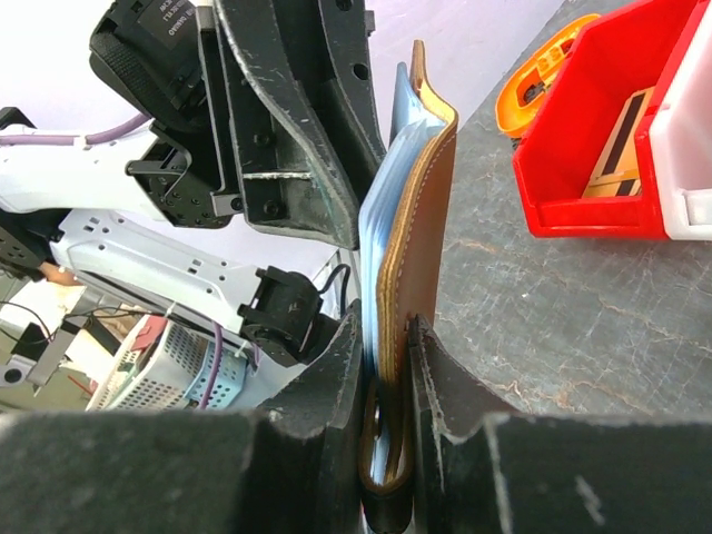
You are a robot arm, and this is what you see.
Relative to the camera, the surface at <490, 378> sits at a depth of 38.1 cm.
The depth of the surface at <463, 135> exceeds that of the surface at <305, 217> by 48.5 cm.
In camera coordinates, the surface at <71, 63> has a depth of 66.5 cm.
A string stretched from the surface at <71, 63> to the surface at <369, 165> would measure 66.3 cm.
